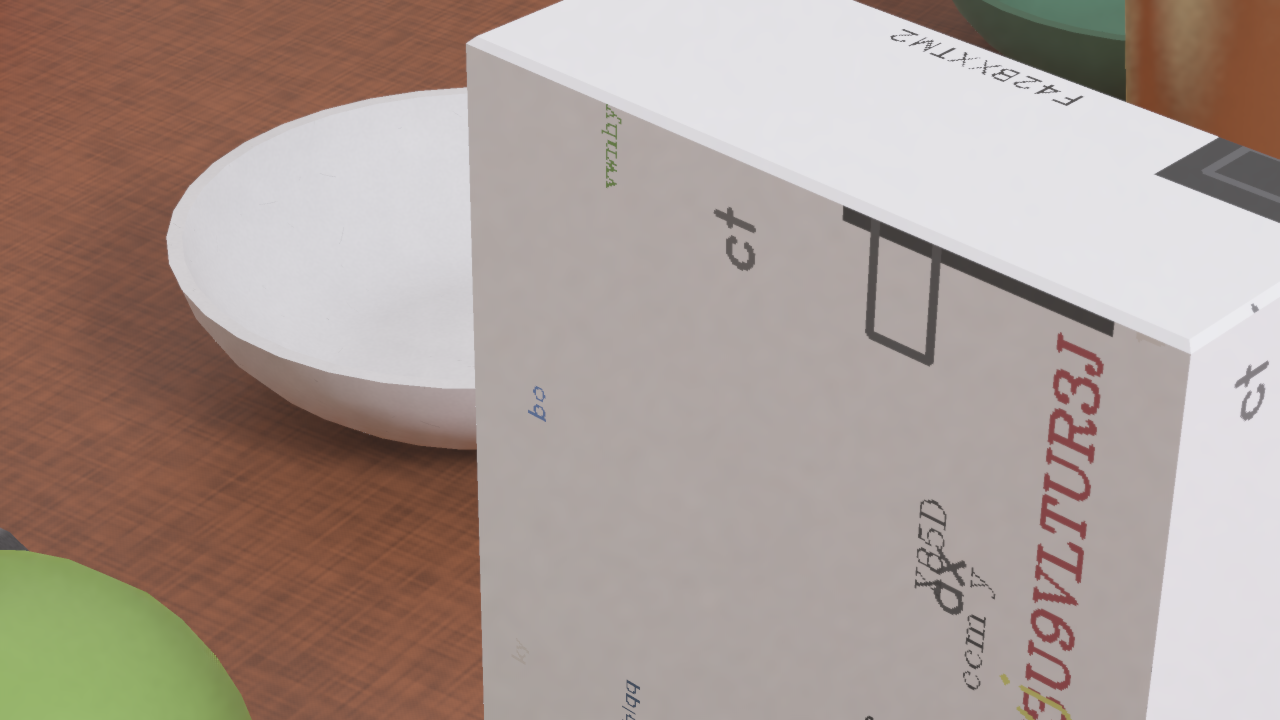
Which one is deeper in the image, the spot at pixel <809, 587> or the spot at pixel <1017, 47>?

The spot at pixel <1017, 47> is the more distant one.

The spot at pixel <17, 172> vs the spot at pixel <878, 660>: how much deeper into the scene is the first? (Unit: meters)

Close to 0.369 metres.

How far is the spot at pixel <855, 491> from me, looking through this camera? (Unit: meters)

Somewhere near 0.280 metres.

